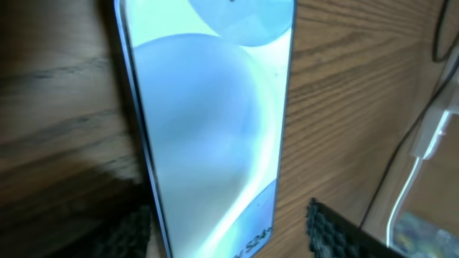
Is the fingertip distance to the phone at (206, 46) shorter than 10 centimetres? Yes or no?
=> Yes.
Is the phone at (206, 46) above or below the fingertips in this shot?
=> Above.
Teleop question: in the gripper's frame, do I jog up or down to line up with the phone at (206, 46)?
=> Up.
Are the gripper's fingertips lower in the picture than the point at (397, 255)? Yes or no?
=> No.
